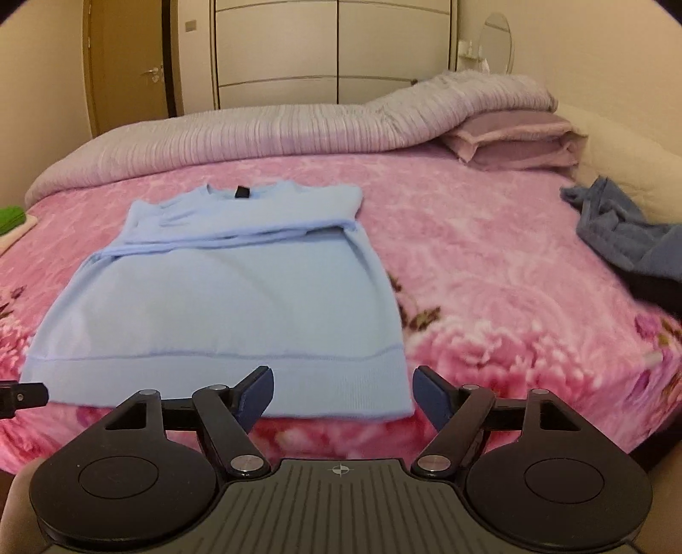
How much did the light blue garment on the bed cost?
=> Can't tell from the photo
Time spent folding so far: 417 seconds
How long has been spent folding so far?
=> 417 seconds have been spent folding so far.
Is the camera closer to the point at x=425, y=85 than to the rolled lilac duvet at pixel x=256, y=132?
=> No.
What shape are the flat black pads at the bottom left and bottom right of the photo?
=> They are round, like discs.
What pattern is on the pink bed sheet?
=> Large flowers
I want the one farther from the camera, the point at x=260, y=429 or the point at x=205, y=170. Answer in a sentence.
=> In this photo, of the point at x=260, y=429 and the point at x=205, y=170, the more distant one is the point at x=205, y=170.
